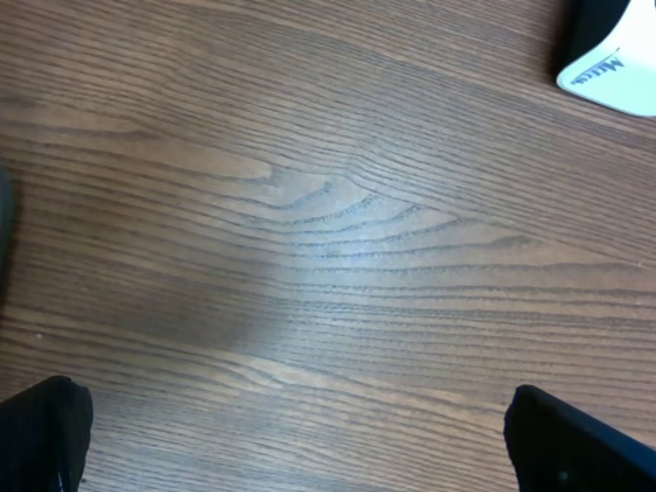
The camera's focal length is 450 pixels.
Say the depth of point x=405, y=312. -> 303 millimeters
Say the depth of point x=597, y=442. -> 73 millimeters
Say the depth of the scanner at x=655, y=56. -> 269 millimeters
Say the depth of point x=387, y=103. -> 295 millimeters
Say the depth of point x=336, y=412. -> 296 millimeters
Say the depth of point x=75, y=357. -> 260 millimeters
